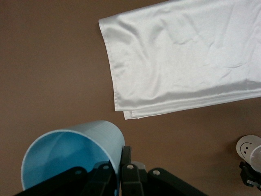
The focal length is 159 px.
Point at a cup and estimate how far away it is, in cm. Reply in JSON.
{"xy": [73, 151], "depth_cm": 17.9}
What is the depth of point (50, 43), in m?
0.561
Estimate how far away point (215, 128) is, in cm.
53.6
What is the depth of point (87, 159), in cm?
19.2
